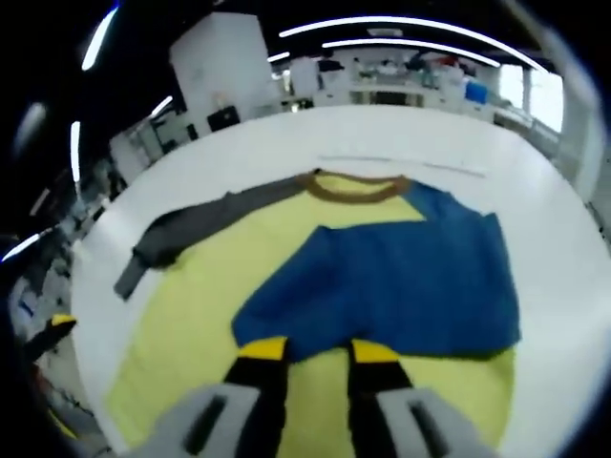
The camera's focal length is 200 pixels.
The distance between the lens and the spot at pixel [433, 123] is 430 millimeters.
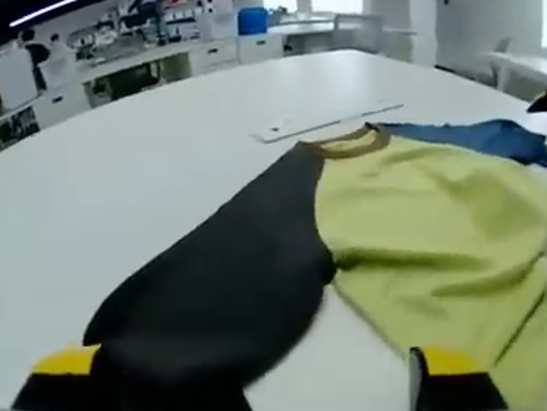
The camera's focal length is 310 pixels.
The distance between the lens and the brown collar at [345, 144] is 380 millimeters.
